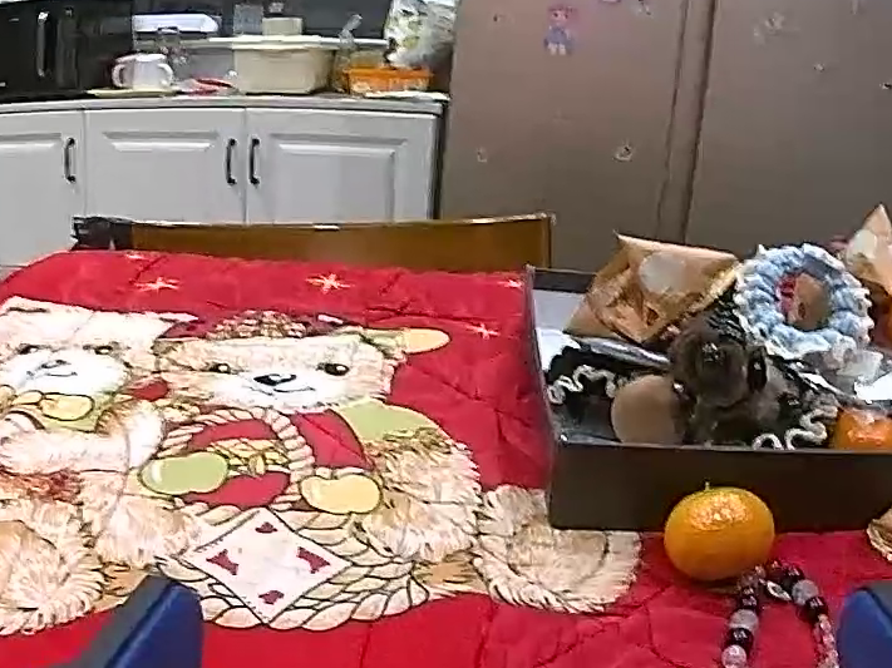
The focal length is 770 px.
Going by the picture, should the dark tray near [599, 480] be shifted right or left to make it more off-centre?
right
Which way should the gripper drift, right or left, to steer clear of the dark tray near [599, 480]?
left
